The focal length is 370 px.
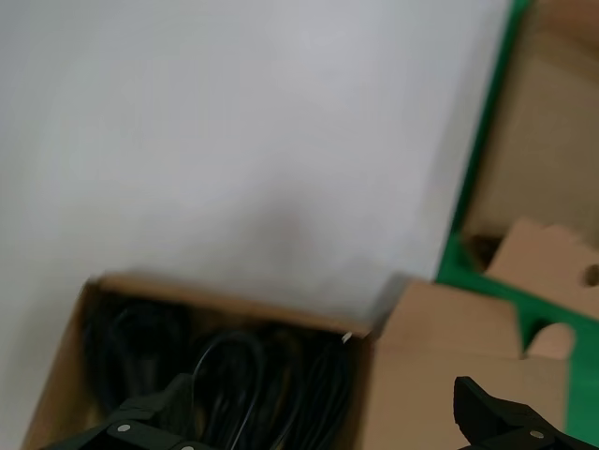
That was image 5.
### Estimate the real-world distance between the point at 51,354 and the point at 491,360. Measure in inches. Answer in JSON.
{"answer_in": 13.2}

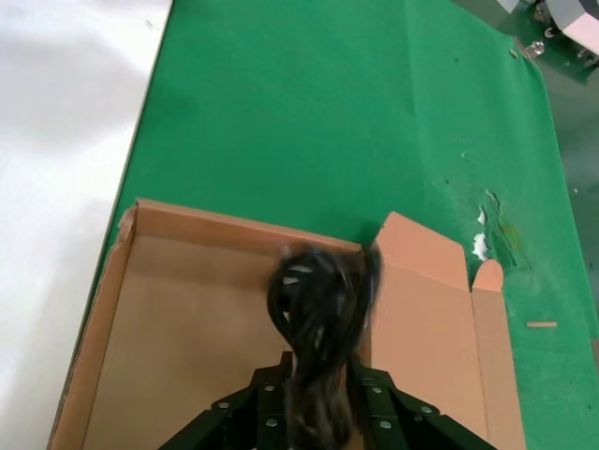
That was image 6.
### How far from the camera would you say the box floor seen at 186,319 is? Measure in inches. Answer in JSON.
{"answer_in": 10.7}

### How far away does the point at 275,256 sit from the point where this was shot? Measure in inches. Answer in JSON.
{"answer_in": 12.4}

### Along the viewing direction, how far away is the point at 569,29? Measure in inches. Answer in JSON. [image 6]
{"answer_in": 84.0}

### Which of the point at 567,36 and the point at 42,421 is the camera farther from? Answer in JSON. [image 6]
{"answer": "point at 567,36"}

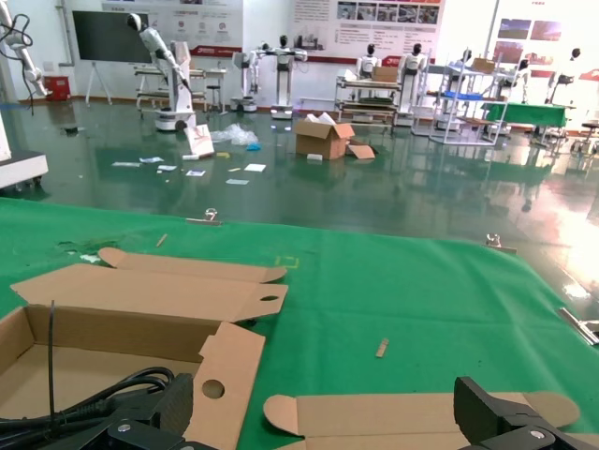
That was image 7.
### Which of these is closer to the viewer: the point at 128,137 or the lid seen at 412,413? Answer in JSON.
{"answer": "lid seen at 412,413"}

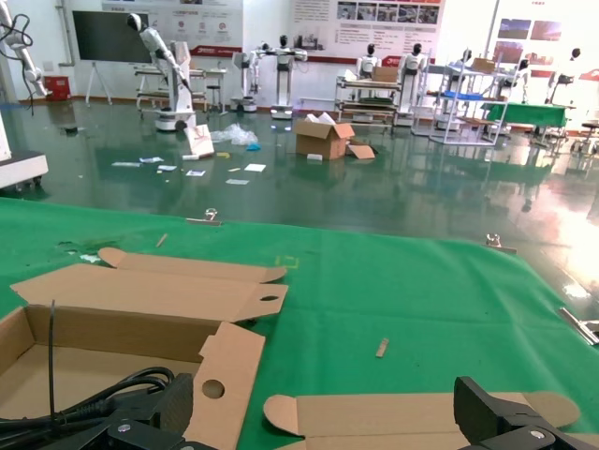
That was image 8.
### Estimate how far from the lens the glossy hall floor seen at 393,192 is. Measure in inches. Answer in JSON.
{"answer_in": 127.5}

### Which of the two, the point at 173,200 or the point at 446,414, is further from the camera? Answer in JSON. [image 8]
{"answer": "point at 173,200"}

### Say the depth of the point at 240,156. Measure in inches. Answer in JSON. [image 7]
{"answer_in": 156.4}

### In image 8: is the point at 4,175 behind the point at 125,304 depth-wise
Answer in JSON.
{"answer": true}

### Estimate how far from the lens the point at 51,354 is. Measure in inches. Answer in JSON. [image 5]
{"answer_in": 9.7}

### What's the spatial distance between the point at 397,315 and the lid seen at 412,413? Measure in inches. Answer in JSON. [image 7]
{"answer_in": 6.4}

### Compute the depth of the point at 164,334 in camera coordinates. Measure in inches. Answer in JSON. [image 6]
{"answer_in": 10.3}

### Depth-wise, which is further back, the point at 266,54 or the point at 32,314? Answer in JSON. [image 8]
{"answer": "point at 266,54"}

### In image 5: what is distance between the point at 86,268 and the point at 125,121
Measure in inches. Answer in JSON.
{"answer_in": 4.3}

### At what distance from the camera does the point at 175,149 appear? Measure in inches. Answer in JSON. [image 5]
{"answer_in": 10.8}

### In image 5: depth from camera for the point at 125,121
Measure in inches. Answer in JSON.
{"answer_in": 10.5}

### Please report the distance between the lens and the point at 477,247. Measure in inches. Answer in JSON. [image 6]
{"answer_in": 16.8}

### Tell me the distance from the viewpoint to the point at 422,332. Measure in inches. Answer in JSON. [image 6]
{"answer_in": 12.6}

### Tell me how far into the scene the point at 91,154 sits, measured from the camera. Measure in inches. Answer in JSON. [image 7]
{"answer_in": 144.8}

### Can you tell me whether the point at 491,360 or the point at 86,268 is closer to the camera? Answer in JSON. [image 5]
{"answer": "point at 86,268"}

